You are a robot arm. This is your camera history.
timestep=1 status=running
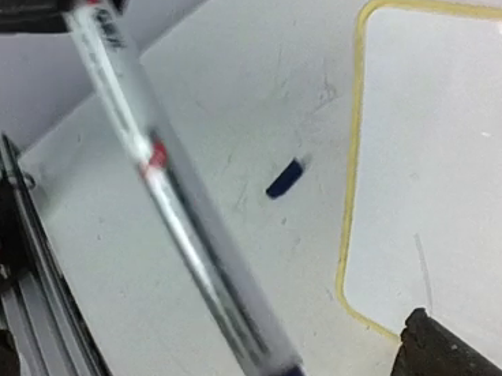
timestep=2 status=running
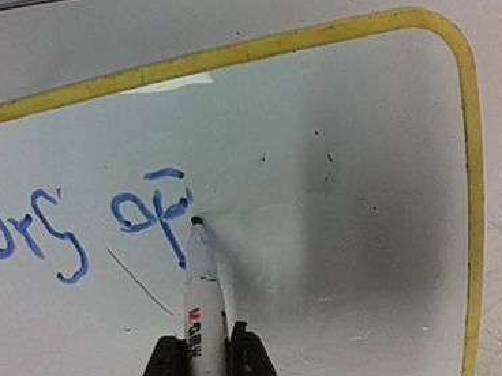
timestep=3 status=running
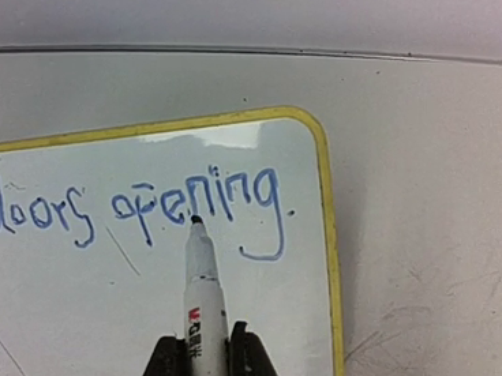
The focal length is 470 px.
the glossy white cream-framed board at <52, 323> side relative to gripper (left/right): left
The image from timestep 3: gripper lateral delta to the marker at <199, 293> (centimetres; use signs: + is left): 0.4
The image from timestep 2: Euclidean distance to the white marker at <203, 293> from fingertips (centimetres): 1.8
